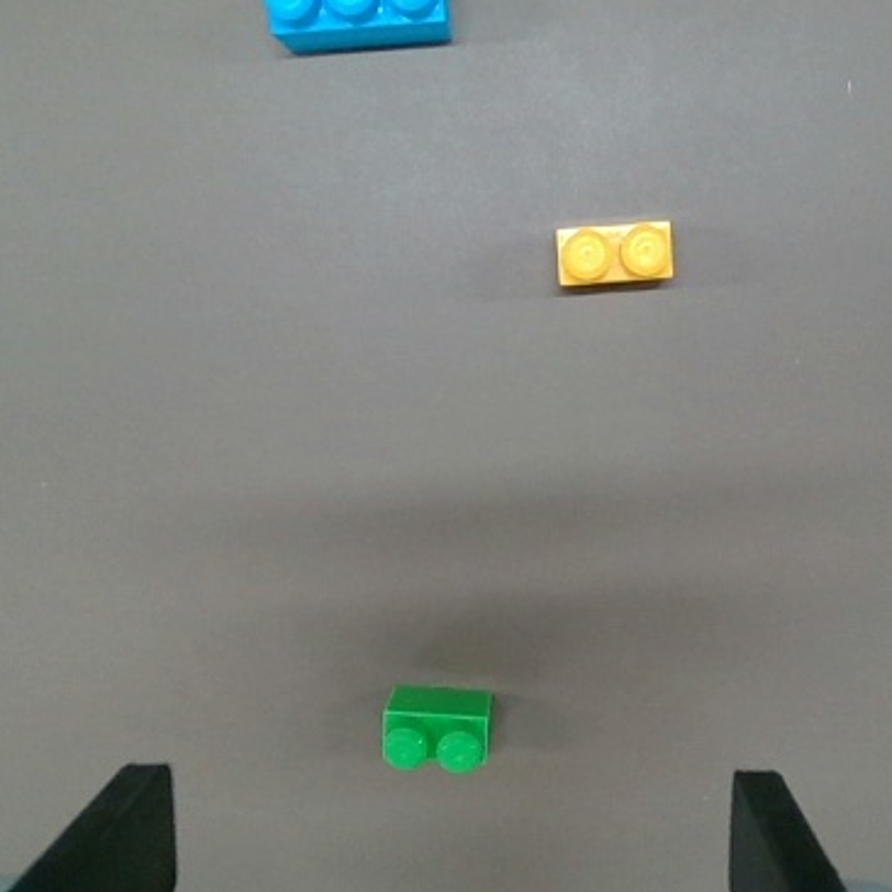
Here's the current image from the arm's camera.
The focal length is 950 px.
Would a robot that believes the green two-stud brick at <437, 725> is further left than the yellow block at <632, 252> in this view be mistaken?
no
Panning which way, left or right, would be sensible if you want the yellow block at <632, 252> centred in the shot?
right
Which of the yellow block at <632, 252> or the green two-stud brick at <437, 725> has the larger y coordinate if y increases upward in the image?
the yellow block
